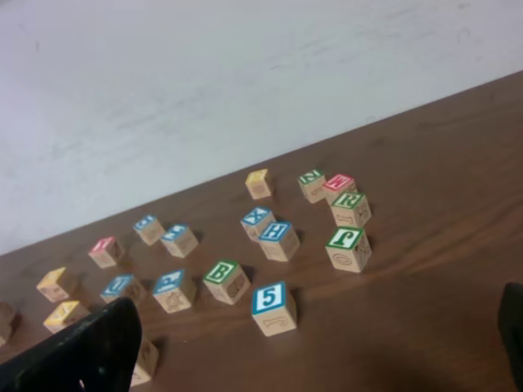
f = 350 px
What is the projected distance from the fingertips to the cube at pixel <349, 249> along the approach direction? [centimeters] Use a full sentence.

To be level with the cube at pixel <349, 249>, the gripper must still advance 20.0 cm.

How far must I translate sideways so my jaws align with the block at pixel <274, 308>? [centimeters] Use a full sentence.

Lining my fingers up with the block at pixel <274, 308> takes a sideways move of 3.1 cm to the left.

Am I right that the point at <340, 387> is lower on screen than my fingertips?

Yes.

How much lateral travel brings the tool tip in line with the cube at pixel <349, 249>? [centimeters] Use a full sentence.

The horizontal offset in the image from the tool tip to the cube at pixel <349, 249> is 3.4 cm to the right.

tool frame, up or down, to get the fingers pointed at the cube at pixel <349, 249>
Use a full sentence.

For pointing at the cube at pixel <349, 249>, the required vertical shift in gripper coordinates is down.

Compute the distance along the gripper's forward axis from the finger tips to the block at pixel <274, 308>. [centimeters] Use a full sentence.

In the gripper's forward direction, the gap from the tips to the block at pixel <274, 308> measures 15.4 cm.

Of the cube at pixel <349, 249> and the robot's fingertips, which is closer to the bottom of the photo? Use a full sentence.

The robot's fingertips are closer to the bottom edge than the cube at pixel <349, 249>.

